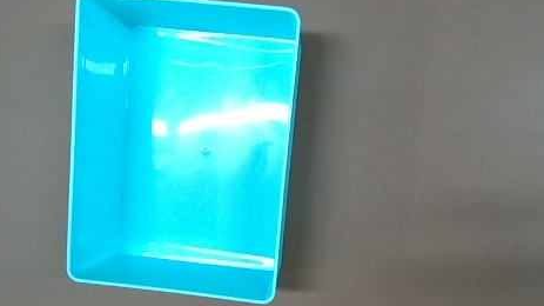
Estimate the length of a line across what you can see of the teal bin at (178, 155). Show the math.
Real span ≈ 25.0 cm
Opposite edges: (71, 136), (289, 157)
Apparent span = √((289 − 71)² + (157 − 136)²) = 219 px
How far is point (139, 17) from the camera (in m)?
0.542
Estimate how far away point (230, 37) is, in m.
0.576
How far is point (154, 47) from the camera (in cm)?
58.1
